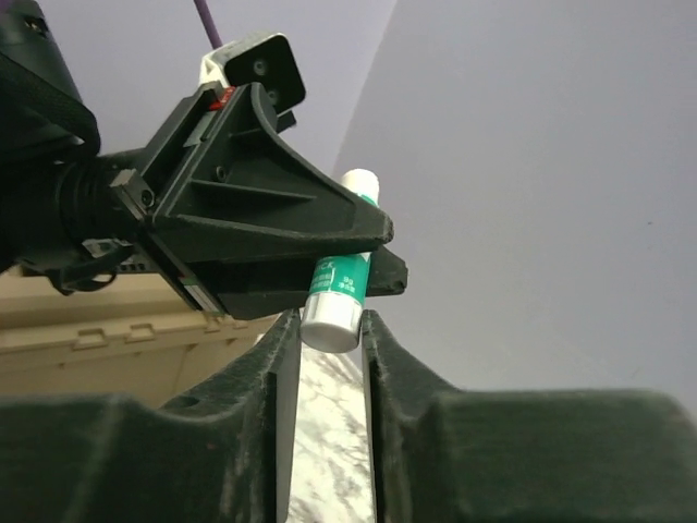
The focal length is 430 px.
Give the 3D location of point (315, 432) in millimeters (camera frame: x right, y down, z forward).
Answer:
(-59, 268, 682)

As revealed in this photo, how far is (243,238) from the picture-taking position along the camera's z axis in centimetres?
14.9

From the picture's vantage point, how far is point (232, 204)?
166 millimetres

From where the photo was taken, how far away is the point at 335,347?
140mm

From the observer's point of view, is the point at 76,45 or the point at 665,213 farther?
the point at 76,45

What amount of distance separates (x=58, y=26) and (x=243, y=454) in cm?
66.7

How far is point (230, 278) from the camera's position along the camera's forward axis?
6.99 inches

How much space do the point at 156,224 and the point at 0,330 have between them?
0.339m

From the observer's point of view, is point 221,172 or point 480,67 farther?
point 480,67

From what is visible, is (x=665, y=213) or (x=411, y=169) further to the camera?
(x=411, y=169)

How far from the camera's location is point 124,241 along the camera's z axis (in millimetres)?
196

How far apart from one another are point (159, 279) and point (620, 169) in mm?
591

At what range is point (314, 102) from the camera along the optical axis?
81.8 centimetres

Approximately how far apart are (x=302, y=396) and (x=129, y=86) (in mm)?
554

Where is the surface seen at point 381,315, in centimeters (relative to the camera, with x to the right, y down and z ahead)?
(5.9, 10.0, 84.1)

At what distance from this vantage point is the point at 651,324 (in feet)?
1.725

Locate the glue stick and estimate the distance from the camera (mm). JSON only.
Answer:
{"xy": [338, 294], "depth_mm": 138}

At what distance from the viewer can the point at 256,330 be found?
0.573 metres
